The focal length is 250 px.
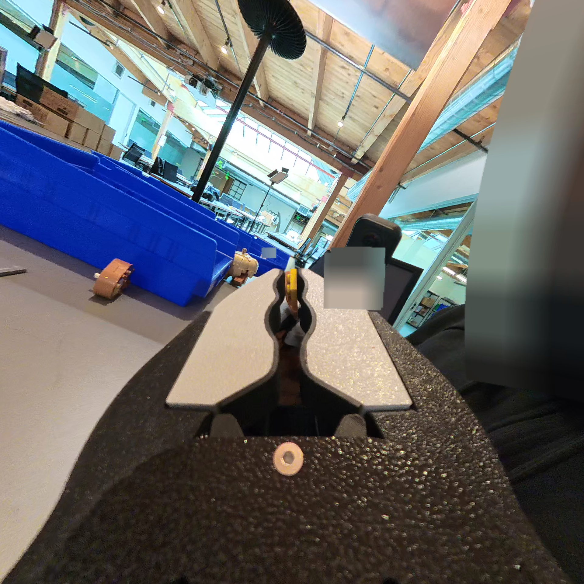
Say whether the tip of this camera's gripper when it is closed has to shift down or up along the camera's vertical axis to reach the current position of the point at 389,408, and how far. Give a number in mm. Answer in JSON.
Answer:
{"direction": "down", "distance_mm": 41}

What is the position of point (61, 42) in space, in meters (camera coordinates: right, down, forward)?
(-4.622, -5.007, 4.922)

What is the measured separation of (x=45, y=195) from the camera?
272 millimetres

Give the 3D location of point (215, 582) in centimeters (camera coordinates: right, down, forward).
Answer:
(-1.1, 4.2, 3.6)

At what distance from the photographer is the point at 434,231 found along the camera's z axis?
4845mm

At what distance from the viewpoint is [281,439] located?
0.171 ft

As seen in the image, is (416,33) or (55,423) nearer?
(55,423)

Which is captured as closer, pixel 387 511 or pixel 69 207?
pixel 387 511

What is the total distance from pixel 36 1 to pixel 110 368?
26.543 feet

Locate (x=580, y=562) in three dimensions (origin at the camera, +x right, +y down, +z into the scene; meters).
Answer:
(0.127, 0.119, 0.108)

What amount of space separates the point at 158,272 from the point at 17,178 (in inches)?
6.62

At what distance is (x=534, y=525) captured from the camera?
125 mm

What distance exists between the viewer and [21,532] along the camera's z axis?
0.098 m

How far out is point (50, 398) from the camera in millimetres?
147

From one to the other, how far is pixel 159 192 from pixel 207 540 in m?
0.535

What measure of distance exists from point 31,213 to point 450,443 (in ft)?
1.375

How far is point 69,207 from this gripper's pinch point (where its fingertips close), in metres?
0.297

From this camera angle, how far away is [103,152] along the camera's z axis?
2.368 meters

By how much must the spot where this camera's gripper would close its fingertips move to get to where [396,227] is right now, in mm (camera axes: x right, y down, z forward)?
(95, -48, 78)

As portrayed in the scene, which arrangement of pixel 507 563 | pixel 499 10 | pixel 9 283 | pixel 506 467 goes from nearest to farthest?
pixel 507 563 → pixel 506 467 → pixel 9 283 → pixel 499 10

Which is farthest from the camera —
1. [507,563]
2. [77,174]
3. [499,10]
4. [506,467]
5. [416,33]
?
[416,33]

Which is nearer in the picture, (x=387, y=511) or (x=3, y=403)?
(x=387, y=511)

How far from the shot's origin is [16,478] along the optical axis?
0.365 feet

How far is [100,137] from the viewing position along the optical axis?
7.453 ft

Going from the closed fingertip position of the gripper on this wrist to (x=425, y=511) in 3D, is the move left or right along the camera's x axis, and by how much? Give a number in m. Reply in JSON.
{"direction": "right", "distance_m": 0.024}

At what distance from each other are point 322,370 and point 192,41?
7.053m

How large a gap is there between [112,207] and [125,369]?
19.2cm
